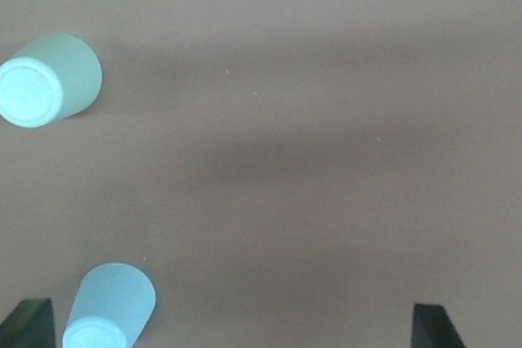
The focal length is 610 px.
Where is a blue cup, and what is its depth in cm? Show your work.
Pixel: (107, 320)
Opposite edges: (74, 301), (140, 334)
Size in pixels = sqrt((140 - 74)^2 + (334 - 301)^2) = 74 px
Real size ≈ 6.7 cm
Distance = focal length * real size / size in pixels = 610 * 6.7 / 74 = 55.2 cm
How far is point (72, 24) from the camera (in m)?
0.541
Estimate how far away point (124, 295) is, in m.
0.562
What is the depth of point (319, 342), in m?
0.617
